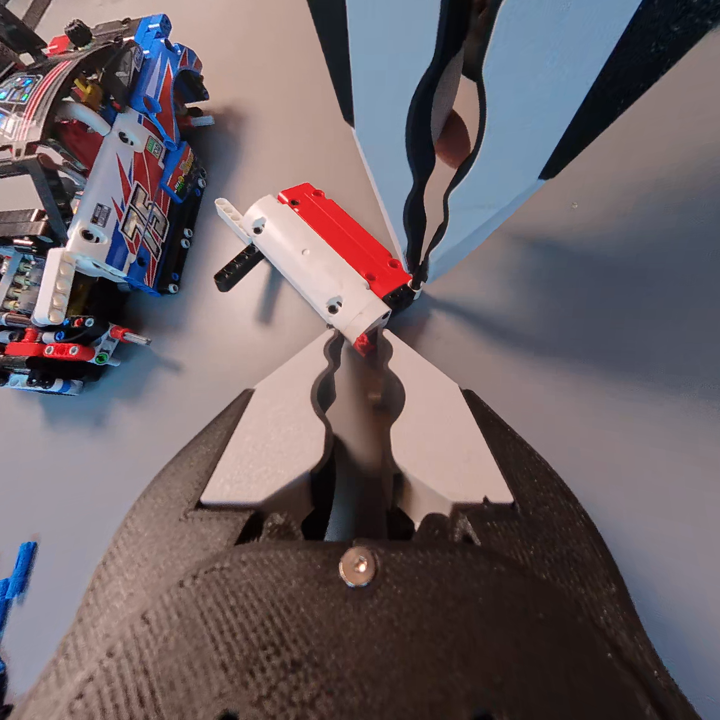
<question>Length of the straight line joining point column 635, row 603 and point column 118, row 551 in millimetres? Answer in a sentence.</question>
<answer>I'd say 164 mm.</answer>
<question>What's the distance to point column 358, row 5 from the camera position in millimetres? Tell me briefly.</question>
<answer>Roughly 74 mm.</answer>
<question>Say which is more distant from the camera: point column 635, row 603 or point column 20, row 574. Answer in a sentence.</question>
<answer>Point column 20, row 574 is more distant.</answer>
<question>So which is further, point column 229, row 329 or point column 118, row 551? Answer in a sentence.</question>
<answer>Point column 229, row 329 sits farther back.</answer>
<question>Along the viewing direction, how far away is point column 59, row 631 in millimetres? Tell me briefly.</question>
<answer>Roughly 144 mm from the viewpoint.</answer>
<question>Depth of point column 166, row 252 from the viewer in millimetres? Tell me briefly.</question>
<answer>Depth: 191 mm.</answer>
